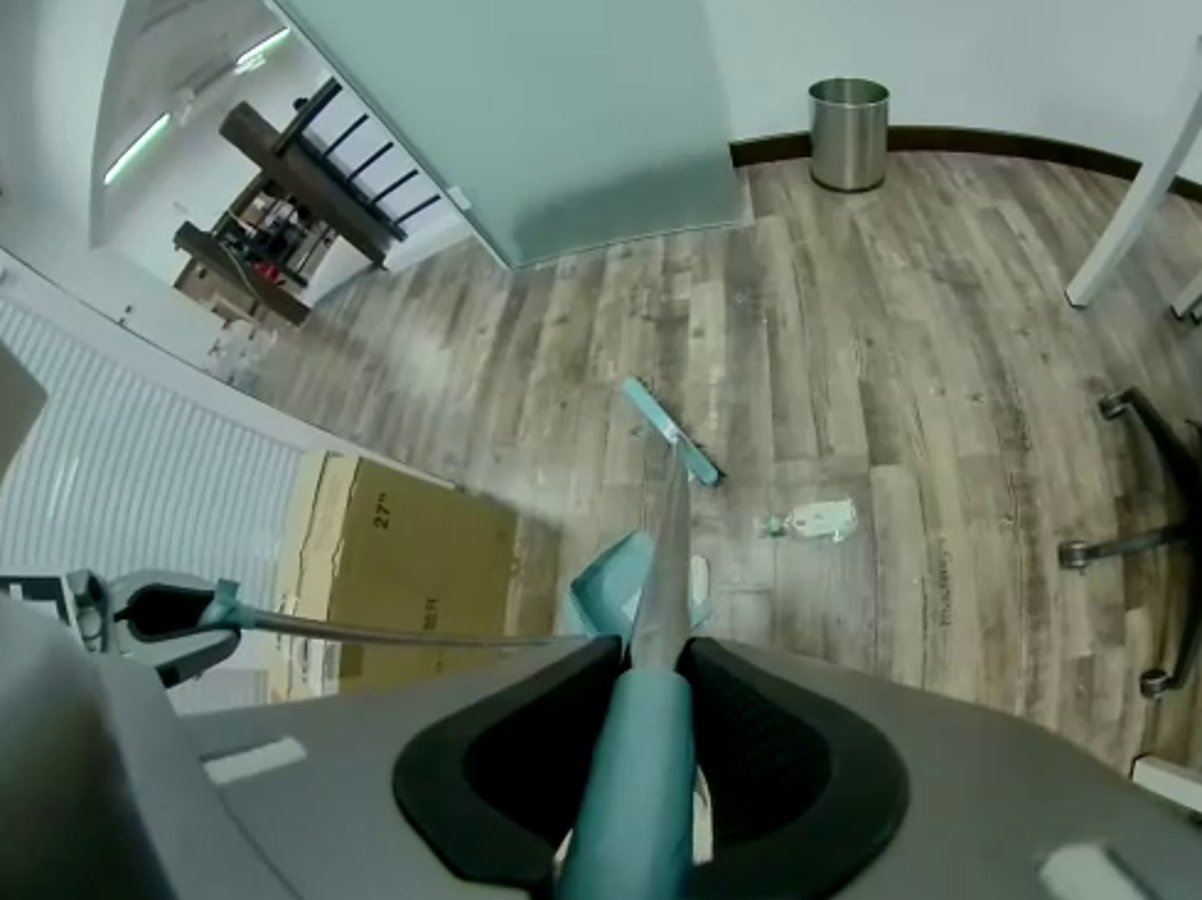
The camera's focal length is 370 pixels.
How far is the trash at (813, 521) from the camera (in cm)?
72.1
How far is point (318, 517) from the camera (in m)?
0.51
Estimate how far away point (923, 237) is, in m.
0.82
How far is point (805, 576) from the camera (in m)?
0.67
